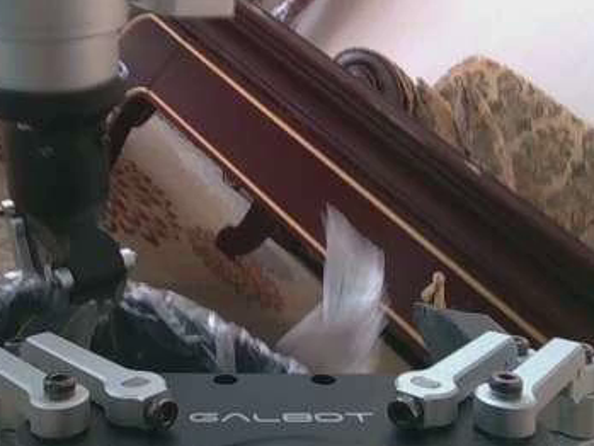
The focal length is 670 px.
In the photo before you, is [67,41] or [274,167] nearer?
[67,41]

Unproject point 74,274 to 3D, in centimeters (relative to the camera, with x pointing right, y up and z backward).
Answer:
(-10.1, -2.3, -29.5)

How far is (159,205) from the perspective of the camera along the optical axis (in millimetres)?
1644

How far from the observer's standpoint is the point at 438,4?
9.748ft

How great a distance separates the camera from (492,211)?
0.772m

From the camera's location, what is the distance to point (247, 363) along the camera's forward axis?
1.243 ft

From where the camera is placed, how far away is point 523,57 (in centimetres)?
282.9

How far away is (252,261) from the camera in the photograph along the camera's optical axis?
70.49 inches

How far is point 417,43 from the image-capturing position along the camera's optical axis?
2.995 metres

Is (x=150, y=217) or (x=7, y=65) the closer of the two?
(x=7, y=65)

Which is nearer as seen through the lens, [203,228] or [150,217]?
[150,217]

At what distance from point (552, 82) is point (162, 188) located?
1784 millimetres

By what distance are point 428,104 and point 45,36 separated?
6.423ft

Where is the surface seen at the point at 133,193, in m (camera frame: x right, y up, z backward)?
(-0.396, 0.072, -1.581)

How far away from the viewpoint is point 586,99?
2734 millimetres

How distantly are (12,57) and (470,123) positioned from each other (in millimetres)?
1966

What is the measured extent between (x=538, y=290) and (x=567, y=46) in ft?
7.586
